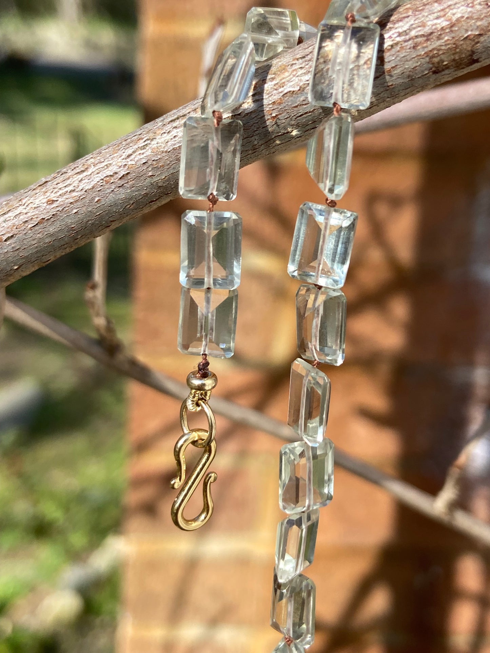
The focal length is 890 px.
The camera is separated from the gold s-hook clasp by 16 cm.
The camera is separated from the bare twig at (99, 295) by 19 cm.
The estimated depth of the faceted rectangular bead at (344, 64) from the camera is 14 cm.
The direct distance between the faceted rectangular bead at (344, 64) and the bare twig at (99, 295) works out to 8 cm.
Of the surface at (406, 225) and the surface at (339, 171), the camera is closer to the surface at (339, 171).
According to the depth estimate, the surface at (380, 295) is 25 cm from the camera.
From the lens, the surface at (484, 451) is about 26 cm away.
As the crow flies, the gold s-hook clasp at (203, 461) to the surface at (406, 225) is 11 cm.
